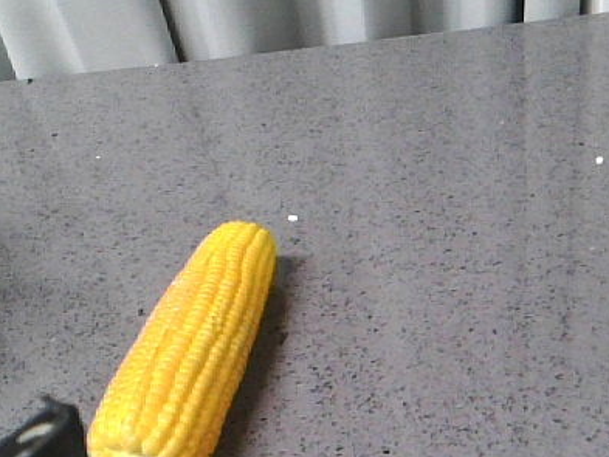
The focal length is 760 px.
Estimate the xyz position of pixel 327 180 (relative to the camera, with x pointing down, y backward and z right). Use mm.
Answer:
(-31, -496, 15)

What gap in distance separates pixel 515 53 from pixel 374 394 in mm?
353

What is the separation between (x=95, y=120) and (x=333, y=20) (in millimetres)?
220

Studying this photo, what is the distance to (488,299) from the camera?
1.257 feet

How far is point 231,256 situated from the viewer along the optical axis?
1.248 feet

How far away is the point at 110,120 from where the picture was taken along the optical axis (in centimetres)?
61.2

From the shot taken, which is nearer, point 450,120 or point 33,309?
point 33,309

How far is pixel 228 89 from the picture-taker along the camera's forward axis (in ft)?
2.047

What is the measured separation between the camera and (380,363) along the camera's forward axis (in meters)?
0.362

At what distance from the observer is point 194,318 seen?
1.119 feet

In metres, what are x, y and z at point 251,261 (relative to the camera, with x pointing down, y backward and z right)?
(0.016, -0.384, -0.026)

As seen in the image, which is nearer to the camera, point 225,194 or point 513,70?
point 225,194

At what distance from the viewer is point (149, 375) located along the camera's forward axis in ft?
1.036

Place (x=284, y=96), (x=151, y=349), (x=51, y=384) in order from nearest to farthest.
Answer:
1. (x=151, y=349)
2. (x=51, y=384)
3. (x=284, y=96)

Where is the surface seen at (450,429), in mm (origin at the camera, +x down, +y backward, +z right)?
(87, -325, 63)

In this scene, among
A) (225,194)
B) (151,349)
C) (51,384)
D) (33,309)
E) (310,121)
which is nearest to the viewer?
(151,349)

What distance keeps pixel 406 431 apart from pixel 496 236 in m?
0.141

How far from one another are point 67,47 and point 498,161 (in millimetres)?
404

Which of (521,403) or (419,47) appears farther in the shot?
(419,47)

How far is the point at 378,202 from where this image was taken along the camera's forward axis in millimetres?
466

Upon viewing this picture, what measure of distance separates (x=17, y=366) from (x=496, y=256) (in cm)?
26.0

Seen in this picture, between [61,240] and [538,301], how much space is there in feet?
0.970

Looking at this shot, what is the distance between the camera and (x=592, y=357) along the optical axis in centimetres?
34.2
